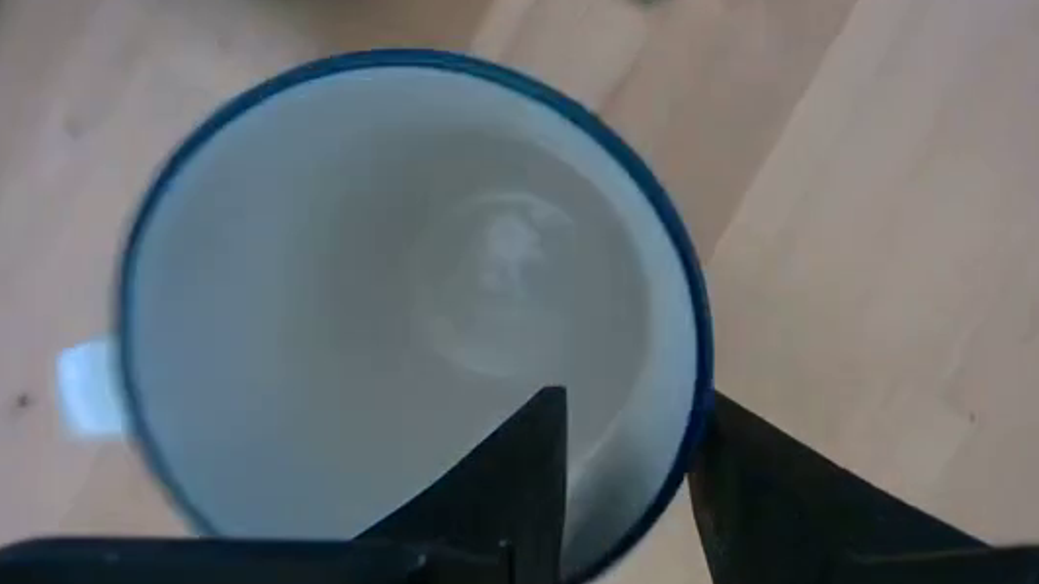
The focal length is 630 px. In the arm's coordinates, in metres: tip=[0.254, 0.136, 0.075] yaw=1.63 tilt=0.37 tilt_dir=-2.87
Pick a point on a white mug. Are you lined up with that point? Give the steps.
White mug: pixel (461, 301)
Where the gripper would land: (620, 362)
Error right in the picture ≈ -0.042 m
Error up in the picture ≈ 0.019 m
Picture right, in the arm's axes = (cos(yaw), sin(yaw)) = (cos(1.63), sin(1.63)) = (-0.059, 0.998)
Picture up, in the arm's axes = (-sin(yaw), cos(yaw)) = (-0.998, -0.059)
Move = error right × picture right + error up × picture up = -0.042 × (-0.059, 0.998) + 0.019 × (-0.998, -0.059) = (-0.016, -0.043) m
Goal = tip + move = (0.254, 0.136) + (-0.016, -0.043) = (0.238, 0.093) m
Length of the move = √((-0.016)² + (-0.043)²) = 0.046 m
Lined up (within 0.02 m)? 0.046 ≥ 0.02, so no
